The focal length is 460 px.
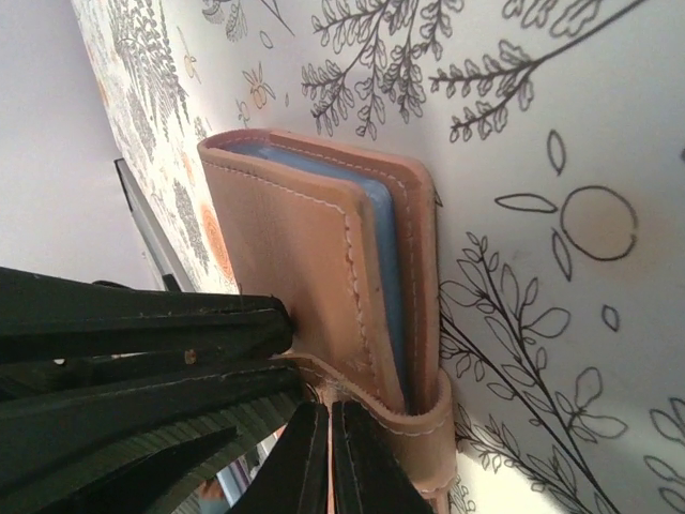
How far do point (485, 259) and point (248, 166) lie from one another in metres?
0.052

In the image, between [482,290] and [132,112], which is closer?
[482,290]

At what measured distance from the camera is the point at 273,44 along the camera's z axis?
10.5cm

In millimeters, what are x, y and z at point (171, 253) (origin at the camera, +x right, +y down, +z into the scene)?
(-167, -4, 444)

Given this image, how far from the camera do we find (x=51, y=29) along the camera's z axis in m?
0.451

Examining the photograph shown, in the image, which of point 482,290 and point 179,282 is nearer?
point 482,290

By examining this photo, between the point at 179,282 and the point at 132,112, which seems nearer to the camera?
the point at 132,112

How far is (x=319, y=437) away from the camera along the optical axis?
0.077m

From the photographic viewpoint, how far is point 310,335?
0.323 ft

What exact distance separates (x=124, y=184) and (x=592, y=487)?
61.0 centimetres

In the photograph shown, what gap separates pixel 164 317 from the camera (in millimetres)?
88

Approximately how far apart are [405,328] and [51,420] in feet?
0.197

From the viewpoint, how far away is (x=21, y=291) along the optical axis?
0.279 feet

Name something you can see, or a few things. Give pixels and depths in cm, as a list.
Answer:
- narrow tan strap (413,418): 8.2 cm
- thin credit card (389,257): 7.6 cm

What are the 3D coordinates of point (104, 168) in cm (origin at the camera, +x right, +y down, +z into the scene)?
(-30.1, -11.1, 57.0)

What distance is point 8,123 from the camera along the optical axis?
480mm

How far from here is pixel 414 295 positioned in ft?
0.262

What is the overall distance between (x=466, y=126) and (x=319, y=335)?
2.00 inches
